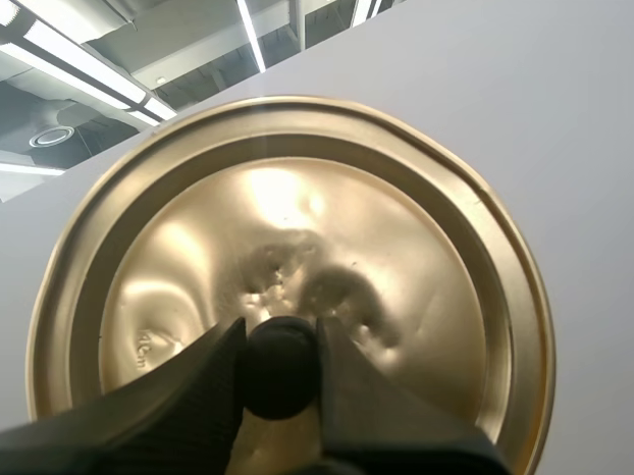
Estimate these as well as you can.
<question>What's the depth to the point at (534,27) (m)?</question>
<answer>About 0.41 m from the camera.</answer>
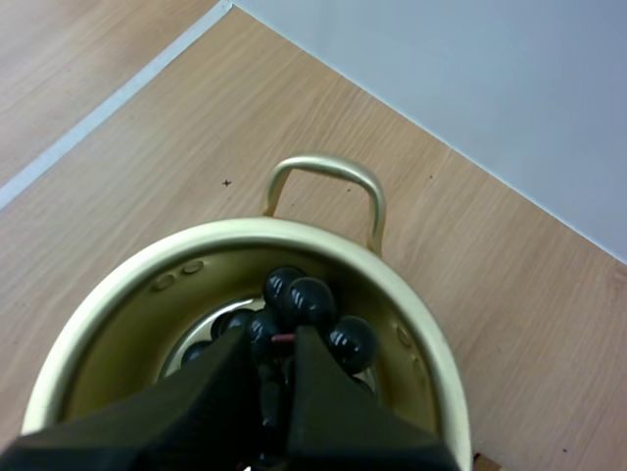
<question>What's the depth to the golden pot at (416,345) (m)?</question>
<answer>About 0.15 m from the camera.</answer>
